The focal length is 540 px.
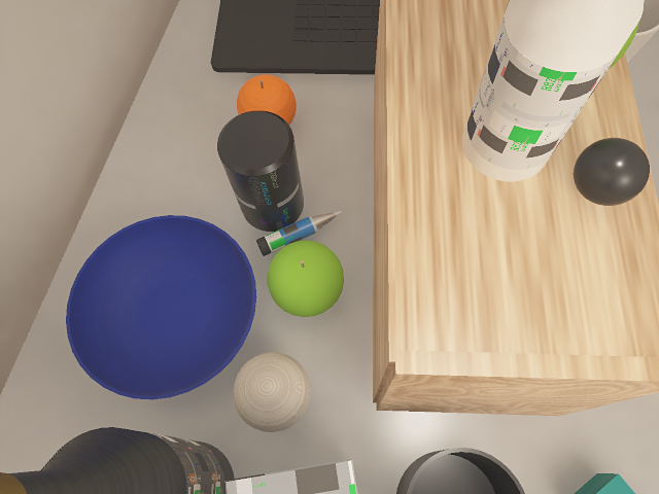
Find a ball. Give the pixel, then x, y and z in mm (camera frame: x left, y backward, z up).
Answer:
[611, 171], at (-157, -298, 42)

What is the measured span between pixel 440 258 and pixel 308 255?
17.7 centimetres

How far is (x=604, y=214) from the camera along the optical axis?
0.327 meters

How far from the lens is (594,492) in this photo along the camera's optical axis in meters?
0.423

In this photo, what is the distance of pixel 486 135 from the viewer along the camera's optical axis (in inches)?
12.21

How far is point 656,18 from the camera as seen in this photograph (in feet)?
1.738

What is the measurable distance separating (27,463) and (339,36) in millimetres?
548

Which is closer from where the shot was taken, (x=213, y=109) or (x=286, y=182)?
(x=286, y=182)

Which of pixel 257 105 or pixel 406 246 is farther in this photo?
pixel 257 105

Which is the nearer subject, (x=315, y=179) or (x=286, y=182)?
(x=286, y=182)

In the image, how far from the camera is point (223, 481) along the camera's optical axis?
0.425 m

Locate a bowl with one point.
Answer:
(161, 307)

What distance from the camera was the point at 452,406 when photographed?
0.431 meters

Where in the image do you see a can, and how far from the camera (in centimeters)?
(263, 169), 44.4 centimeters

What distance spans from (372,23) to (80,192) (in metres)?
0.397

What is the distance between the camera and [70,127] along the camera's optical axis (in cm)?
57.6

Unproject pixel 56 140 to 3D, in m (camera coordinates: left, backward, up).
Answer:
(0.285, -0.558, 0.111)

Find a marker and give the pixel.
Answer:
(293, 233)

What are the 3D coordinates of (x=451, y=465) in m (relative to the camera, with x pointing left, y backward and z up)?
(-0.105, -0.461, -0.188)

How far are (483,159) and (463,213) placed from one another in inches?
1.39

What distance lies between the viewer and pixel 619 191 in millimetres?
301
